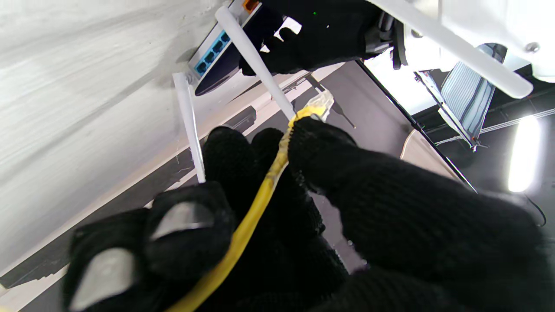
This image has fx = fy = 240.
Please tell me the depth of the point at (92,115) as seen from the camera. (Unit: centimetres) 20.6
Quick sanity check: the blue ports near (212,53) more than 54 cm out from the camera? no
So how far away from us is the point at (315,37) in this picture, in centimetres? 21.5
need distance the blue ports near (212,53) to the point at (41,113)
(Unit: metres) 0.155
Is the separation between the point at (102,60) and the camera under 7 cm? no
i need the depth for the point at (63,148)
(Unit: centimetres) 21.4
